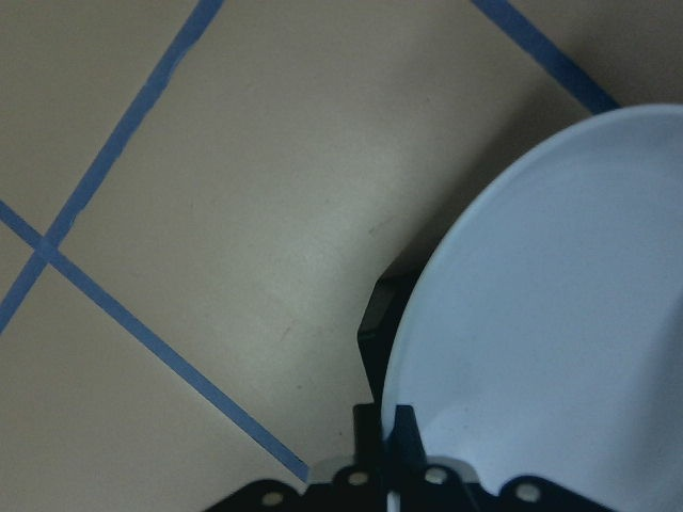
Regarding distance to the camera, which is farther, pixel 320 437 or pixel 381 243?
pixel 320 437

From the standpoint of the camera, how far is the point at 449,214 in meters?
0.231

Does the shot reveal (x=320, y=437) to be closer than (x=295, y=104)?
No

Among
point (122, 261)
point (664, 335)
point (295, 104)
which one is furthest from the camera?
point (122, 261)

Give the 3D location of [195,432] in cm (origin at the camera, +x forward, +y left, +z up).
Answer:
(27.7, 8.3, -9.8)

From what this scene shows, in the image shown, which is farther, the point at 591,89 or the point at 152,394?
the point at 152,394

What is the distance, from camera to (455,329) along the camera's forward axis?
17.3 centimetres

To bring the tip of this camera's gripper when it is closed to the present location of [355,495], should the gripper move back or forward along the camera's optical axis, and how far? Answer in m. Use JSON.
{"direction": "back", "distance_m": 0.053}

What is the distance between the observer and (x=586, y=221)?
0.569ft

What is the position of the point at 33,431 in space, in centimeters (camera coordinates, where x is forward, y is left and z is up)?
(29.5, 18.6, -10.4)

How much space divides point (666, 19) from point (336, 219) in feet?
0.530

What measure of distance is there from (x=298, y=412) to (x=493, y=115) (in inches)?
7.00

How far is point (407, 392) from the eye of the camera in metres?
0.168

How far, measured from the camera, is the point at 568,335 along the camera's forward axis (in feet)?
0.613

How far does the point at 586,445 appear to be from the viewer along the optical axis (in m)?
0.197

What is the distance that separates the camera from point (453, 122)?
0.222 meters

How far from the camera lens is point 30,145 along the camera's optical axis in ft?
0.839

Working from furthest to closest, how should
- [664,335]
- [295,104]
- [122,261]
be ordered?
[122,261]
[295,104]
[664,335]

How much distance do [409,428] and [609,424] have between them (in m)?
0.107

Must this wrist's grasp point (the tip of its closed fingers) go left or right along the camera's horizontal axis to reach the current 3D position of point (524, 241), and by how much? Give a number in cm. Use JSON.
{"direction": "right", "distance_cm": 5.0}

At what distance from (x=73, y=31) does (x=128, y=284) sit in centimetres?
12.8

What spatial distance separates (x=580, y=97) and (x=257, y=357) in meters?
0.197

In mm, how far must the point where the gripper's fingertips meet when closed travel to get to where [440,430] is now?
27

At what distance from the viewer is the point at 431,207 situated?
23.2 cm

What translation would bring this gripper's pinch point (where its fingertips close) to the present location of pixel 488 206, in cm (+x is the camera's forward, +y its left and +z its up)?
(0.1, -3.5, 7.4)

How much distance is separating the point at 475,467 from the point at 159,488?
0.198 metres

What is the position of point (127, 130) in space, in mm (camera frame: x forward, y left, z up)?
(246, 108, 63)
